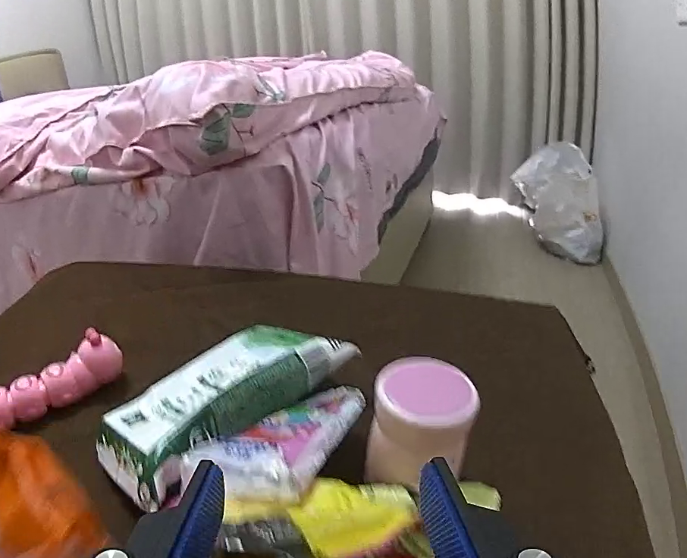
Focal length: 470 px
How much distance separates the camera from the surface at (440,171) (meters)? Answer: 2.223 meters or so.
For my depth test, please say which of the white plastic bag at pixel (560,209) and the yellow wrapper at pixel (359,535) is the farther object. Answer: the white plastic bag
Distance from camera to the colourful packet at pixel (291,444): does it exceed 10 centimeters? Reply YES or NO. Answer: YES
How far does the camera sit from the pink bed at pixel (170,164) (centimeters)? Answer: 52.5 centimeters.
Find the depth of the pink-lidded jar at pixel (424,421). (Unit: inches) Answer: Roughly 7.8 inches.
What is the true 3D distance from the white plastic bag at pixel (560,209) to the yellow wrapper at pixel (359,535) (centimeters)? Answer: Approximately 169.7 centimeters.
